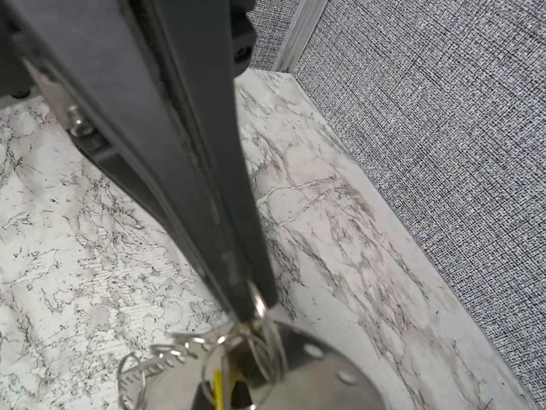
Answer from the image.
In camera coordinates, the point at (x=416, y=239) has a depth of 26 inches.
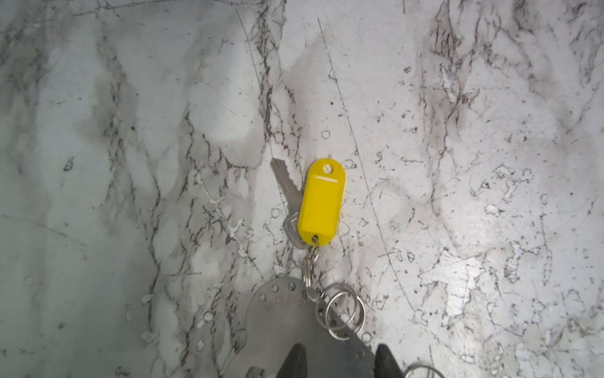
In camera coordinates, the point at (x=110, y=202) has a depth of 7 inches.
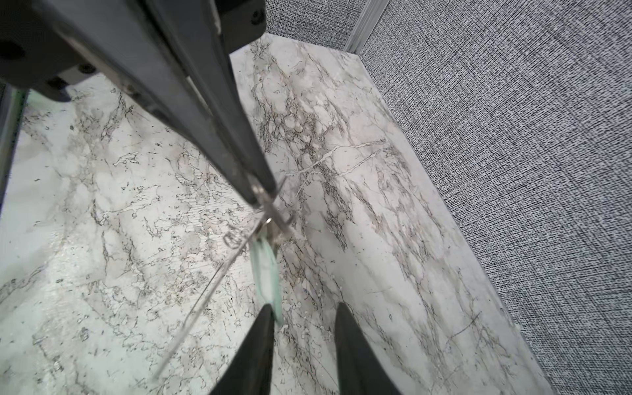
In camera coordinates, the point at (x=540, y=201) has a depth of 17 inches.
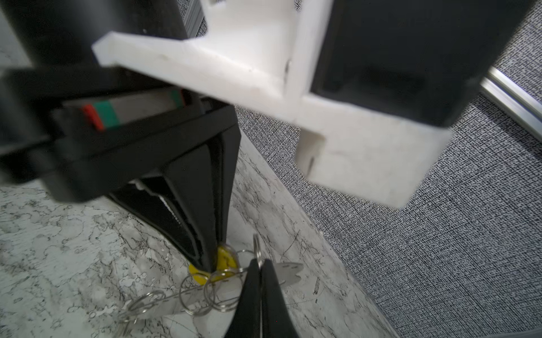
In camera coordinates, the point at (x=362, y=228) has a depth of 21 inches.
